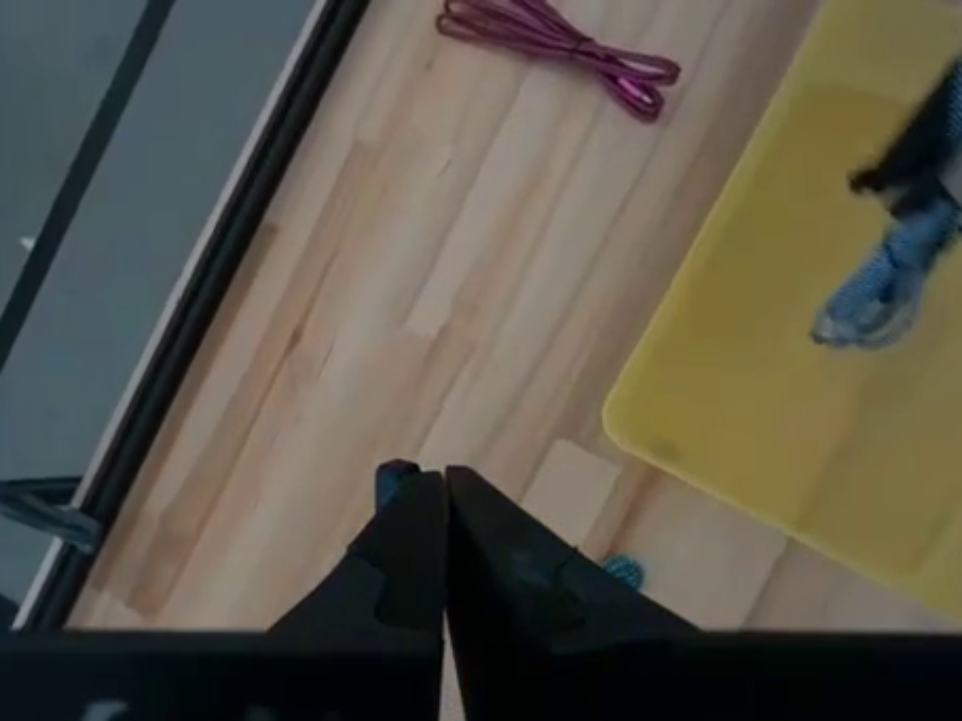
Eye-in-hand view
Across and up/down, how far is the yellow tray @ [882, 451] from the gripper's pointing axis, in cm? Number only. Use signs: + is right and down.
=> [25.4, 10.0]
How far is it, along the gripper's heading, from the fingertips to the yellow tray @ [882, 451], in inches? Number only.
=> 9.2
